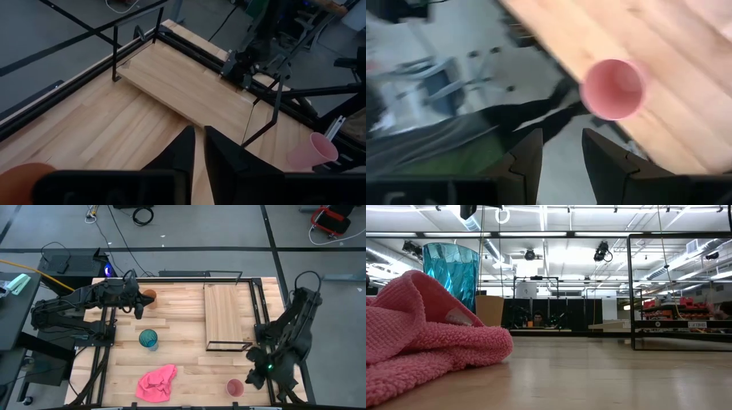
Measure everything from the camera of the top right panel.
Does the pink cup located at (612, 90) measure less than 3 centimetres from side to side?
no
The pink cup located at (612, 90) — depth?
Its depth is about 30.2 centimetres.
